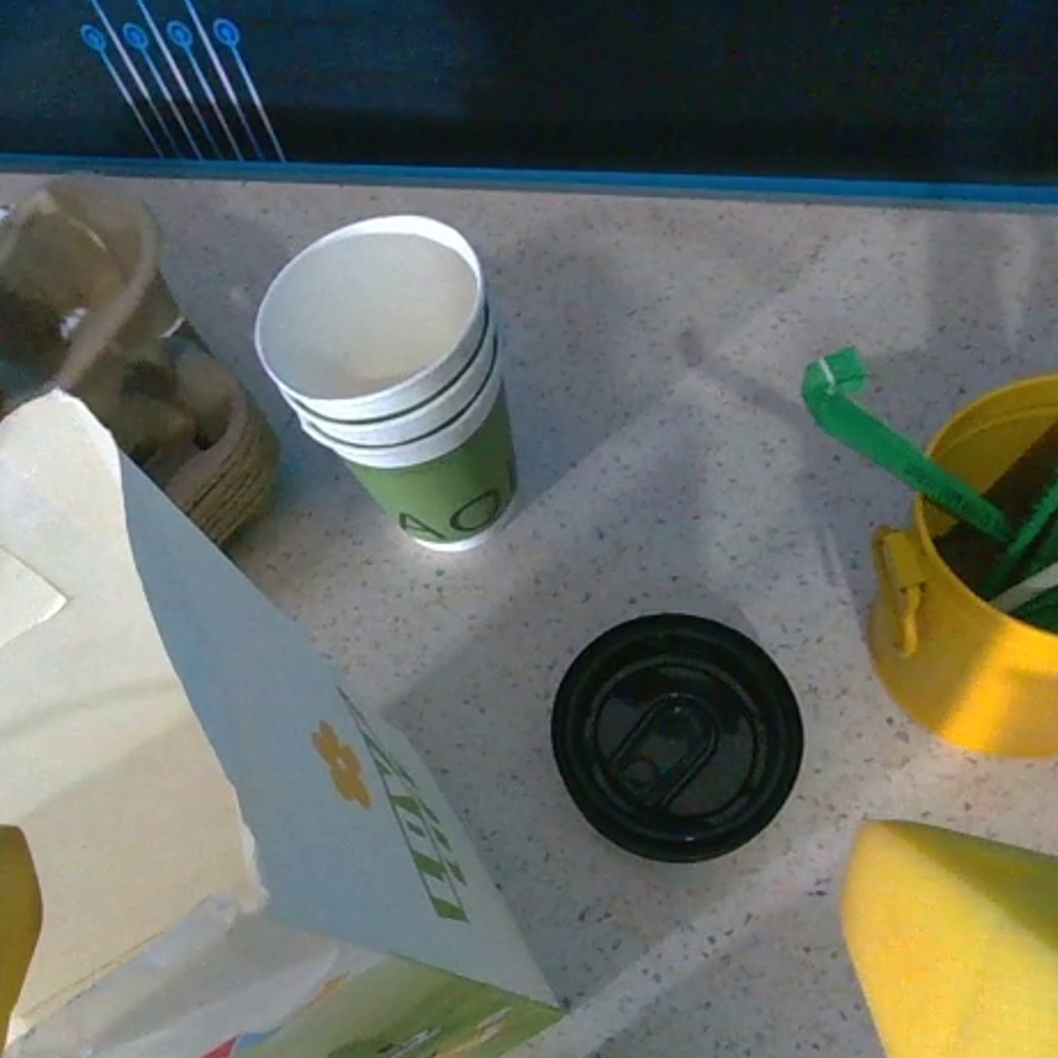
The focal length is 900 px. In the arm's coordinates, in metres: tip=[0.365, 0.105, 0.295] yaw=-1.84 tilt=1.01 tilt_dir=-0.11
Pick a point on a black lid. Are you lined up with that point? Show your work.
Black lid: pixel (678, 721)
Where the gripper would land, going straight down: (627, 1010)
Offset right in the image ≈ 0.032 m
Offset up in the image ≈ 0.097 m
Image right, in the arm's axes = (cos(yaw), sin(yaw)) = (cos(-1.84), sin(-1.84)) = (-0.266, -0.964)
Image up, in the arm's axes = (-sin(yaw), cos(yaw)) = (0.964, -0.266)
Move = offset right × image right + offset up × image up = 0.032 × (-0.266, -0.964) + 0.097 × (0.964, -0.266) = (0.085, -0.057) m
Goal = tip + move = (0.365, 0.105) + (0.085, -0.057) = (0.450, 0.048) m
Length of the move = √(0.085² + (-0.057)²) = 0.102 m
Lined up (within 0.02 m)? 0.102 ≥ 0.02, so no
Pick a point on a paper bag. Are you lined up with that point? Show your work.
Paper bag: pixel (19, 643)
Where the gripper would land, going straight down: (627, 1010)
Offset right in the image ≈ -0.124 m
Offset up in the image ≈ 0.071 m
Image right, in the arm's axes = (cos(yaw), sin(yaw)) = (cos(-1.84), sin(-1.84)) = (-0.266, -0.964)
Image up, in the arm's axes = (-sin(yaw), cos(yaw)) = (0.964, -0.266)
Move = offset right × image right + offset up × image up = -0.124 × (-0.266, -0.964) + 0.071 × (0.964, -0.266) = (0.101, 0.101) m
Goal = tip + move = (0.365, 0.105) + (0.101, 0.101) = (0.466, 0.206) m
Length of the move = √(0.101² + 0.101²) = 0.143 m
Lined up (within 0.02 m)? 0.143 ≥ 0.02, so no
